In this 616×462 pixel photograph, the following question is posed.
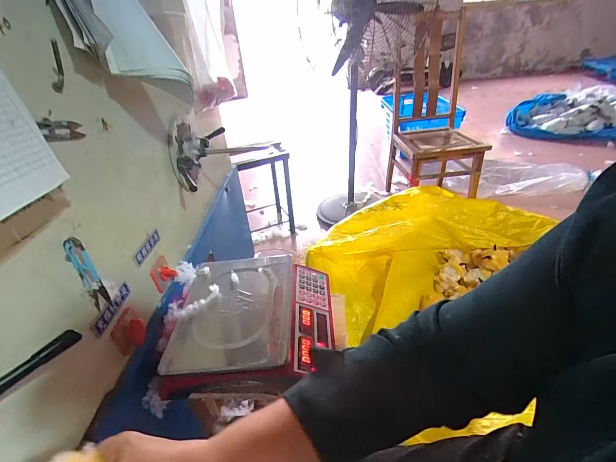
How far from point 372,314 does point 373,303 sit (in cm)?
5.6

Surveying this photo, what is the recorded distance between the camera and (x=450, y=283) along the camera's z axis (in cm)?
132.2

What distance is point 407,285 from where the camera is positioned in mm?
1399

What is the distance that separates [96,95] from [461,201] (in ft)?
5.036

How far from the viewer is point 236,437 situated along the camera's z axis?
244mm

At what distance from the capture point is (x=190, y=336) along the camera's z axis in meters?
0.597

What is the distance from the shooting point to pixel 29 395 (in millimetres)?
379

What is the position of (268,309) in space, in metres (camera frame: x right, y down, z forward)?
(-0.078, 0.157, 0.629)

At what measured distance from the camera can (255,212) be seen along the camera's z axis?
6.387ft

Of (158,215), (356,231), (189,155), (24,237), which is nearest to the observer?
(24,237)

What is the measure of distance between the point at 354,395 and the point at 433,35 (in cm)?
208.0

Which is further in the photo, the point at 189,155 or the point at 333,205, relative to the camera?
the point at 333,205

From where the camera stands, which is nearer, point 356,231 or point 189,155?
point 189,155

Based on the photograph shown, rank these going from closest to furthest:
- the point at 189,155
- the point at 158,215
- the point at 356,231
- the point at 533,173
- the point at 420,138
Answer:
the point at 158,215, the point at 189,155, the point at 356,231, the point at 420,138, the point at 533,173

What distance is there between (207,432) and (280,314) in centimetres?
32.1

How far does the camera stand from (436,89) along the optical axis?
7.340ft

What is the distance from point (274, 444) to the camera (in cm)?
24.6

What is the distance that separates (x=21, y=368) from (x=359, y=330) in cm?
99.6

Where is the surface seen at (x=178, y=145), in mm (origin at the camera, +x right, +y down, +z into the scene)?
(-317, -209, 782)

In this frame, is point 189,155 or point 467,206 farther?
point 467,206

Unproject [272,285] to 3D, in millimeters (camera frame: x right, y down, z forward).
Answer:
(-77, 117, 687)

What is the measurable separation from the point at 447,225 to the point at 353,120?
752mm

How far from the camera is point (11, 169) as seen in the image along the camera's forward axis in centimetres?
31.7
